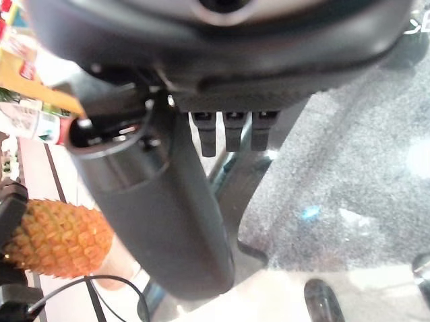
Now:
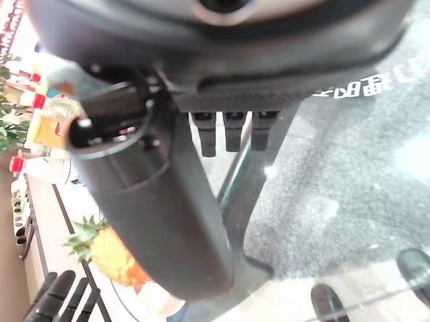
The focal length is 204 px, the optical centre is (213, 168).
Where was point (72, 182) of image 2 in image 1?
[40, 137]
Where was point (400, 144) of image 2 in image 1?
out of view
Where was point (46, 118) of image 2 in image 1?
[8, 52]
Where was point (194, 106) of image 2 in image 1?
on the gripper
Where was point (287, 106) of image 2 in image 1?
on the gripper
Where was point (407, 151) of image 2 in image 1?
out of view
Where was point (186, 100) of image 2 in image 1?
on the gripper
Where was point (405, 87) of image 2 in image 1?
out of view
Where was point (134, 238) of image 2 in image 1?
on the gripper
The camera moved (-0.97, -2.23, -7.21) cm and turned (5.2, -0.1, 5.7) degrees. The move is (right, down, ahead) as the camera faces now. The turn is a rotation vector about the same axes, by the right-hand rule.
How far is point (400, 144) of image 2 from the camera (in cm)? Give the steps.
Same point in image 1: out of view, so can't triangulate
Depth ≈ 17.8 cm
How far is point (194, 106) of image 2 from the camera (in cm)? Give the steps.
Same point in image 1: it moves with the camera, so can't triangulate
Depth ≈ 6.8 cm
